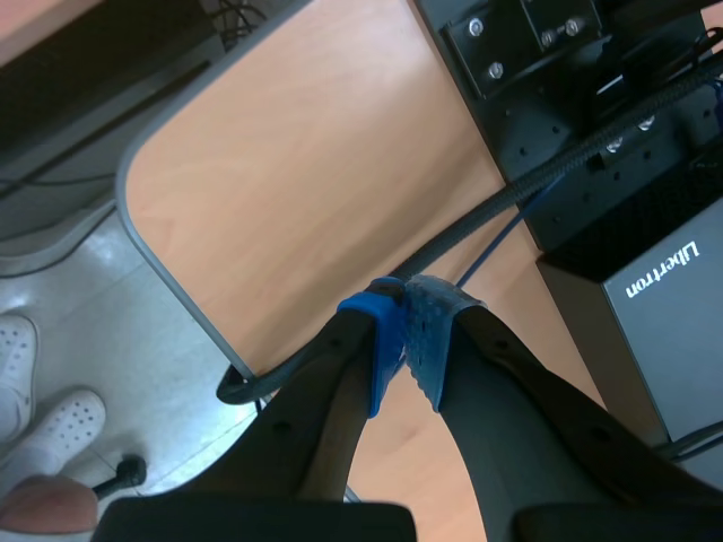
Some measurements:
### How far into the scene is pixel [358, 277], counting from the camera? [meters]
Maybe 0.327 m.

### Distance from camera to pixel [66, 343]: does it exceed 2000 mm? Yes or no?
No.

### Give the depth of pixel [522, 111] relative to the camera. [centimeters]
Roughly 31.8 cm.

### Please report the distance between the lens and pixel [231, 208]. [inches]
Roughly 11.8 in.

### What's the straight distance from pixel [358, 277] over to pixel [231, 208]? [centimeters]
The distance is about 10.1 cm.

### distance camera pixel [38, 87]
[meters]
About 0.409 m.

